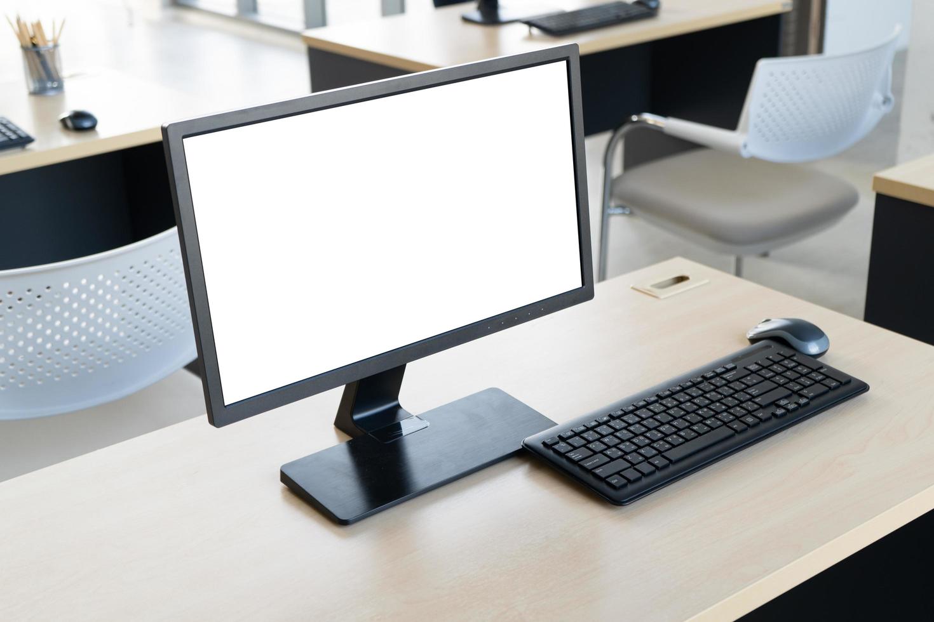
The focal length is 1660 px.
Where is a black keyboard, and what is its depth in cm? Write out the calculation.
Position in the image: (693, 421)
Edges: (553, 465), (850, 376)
Size in the image = √((850 − 553)² + (465 − 376)²) = 310 px
Real size ≈ 34.6 cm
Depth = focal length × real size / size in the image = 1660 × 34.6 / 310 = 185.3 cm
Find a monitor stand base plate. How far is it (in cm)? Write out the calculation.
Position in the image: (413, 456)
Edges: (299, 495), (538, 413)
Size in the image = √((538 − 299)² + (495 − 413)²) = 253 px
Real size ≈ 27.7 cm
Depth = focal length × real size / size in the image = 1660 × 27.7 / 253 = 181.7 cm
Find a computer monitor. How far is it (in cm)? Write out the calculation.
Position in the image: (383, 258)
Edges: (218, 425), (574, 45)
Size in the image = √((574 − 218)² + (425 − 45)²) = 521 px
Real size ≈ 55.5 cm
Depth = focal length × real size / size in the image = 1660 × 55.5 / 521 = 176.8 cm
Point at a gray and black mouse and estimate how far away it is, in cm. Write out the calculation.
Position in the image: (792, 335)
Edges: (750, 328), (830, 342)
Size in the image = √((830 − 750)² + (342 − 328)²) = 81 px
Real size ≈ 9.8 cm
Depth = focal length × real size / size in the image = 1660 × 9.8 / 81 = 200.8 cm
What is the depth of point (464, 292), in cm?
183.8
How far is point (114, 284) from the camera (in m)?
2.204
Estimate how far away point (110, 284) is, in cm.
220.0
